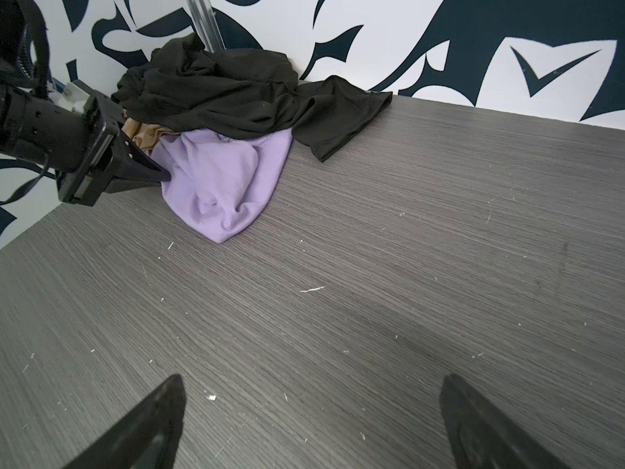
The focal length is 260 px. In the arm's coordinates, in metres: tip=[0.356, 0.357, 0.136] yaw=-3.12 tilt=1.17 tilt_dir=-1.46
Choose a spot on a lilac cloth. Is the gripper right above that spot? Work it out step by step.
Lilac cloth: pixel (218, 189)
Spot straight below the gripper: (346, 428)
Error right in the image ≈ -0.122 m
Error up in the image ≈ 0.207 m
Image right, in the arm's axes = (cos(yaw), sin(yaw)) = (cos(-3.12), sin(-3.12)) = (-1.000, -0.022)
Image up, in the arm's axes = (-sin(yaw), cos(yaw)) = (0.022, -1.000)
Move = error right × image right + error up × image up = -0.122 × (-1.000, -0.022) + 0.207 × (0.022, -1.000) = (0.127, -0.204) m
Target = tip + move = (0.356, 0.357) + (0.127, -0.204) = (0.483, 0.153) m
Length of the move = √(0.127² + (-0.204)²) = 0.240 m
Lined up (within 0.02 m)? 0.240 ≥ 0.02, so no
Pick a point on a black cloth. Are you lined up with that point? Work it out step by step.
Black cloth: pixel (234, 92)
Spot straight below the gripper: (346, 428)
Error right in the image ≈ -0.129 m
Error up in the image ≈ 0.388 m
Image right, in the arm's axes = (cos(yaw), sin(yaw)) = (cos(-3.12), sin(-3.12)) = (-1.000, -0.022)
Image up, in the arm's axes = (-sin(yaw), cos(yaw)) = (0.022, -1.000)
Move = error right × image right + error up × image up = -0.129 × (-1.000, -0.022) + 0.388 × (0.022, -1.000) = (0.138, -0.385) m
Target = tip + move = (0.356, 0.357) + (0.138, -0.385) = (0.494, -0.028) m
Length of the move = √(0.138² + (-0.385)²) = 0.409 m
Lined up (within 0.02 m)? 0.409 ≥ 0.02, so no
